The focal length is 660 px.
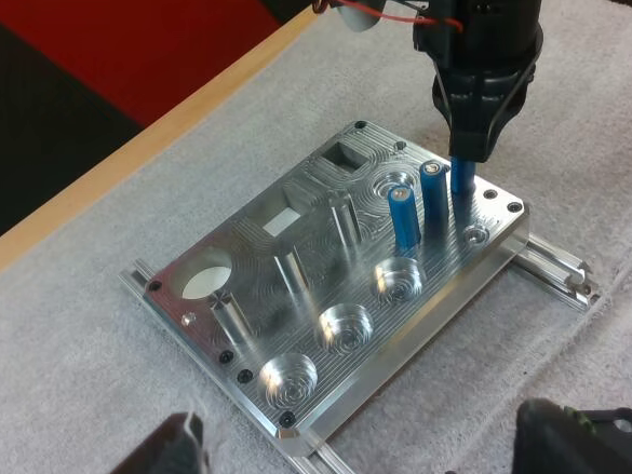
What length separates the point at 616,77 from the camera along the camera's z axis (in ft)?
1.988

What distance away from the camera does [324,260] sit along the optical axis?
18.52 inches

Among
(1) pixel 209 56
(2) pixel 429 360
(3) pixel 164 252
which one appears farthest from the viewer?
(1) pixel 209 56

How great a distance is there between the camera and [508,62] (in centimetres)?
35.6

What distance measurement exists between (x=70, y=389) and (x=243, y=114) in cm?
32.5

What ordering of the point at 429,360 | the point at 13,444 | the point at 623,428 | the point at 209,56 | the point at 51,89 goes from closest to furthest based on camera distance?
the point at 623,428 → the point at 429,360 → the point at 13,444 → the point at 51,89 → the point at 209,56

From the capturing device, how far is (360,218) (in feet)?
1.600

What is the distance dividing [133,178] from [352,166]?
248mm

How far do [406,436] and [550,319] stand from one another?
133 millimetres

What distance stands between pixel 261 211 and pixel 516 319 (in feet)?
0.688

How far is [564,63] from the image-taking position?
2.082ft

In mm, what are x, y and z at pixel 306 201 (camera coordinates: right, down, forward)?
(-8, -28, 513)

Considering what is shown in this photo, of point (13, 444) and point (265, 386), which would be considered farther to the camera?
point (13, 444)

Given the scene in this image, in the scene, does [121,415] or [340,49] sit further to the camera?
[340,49]

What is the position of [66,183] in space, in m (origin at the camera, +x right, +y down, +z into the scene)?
(-0.378, -0.082, 1.016)

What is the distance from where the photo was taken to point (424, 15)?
357 mm

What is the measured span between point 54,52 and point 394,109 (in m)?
0.523

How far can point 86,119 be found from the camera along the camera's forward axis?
99.1cm

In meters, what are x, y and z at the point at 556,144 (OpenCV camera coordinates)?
(0.208, -0.080, 0.568)

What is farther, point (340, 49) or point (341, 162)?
point (340, 49)

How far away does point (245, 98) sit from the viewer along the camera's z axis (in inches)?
27.99

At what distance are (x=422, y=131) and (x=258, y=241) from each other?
21.3cm

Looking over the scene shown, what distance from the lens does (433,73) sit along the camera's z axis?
66.8cm
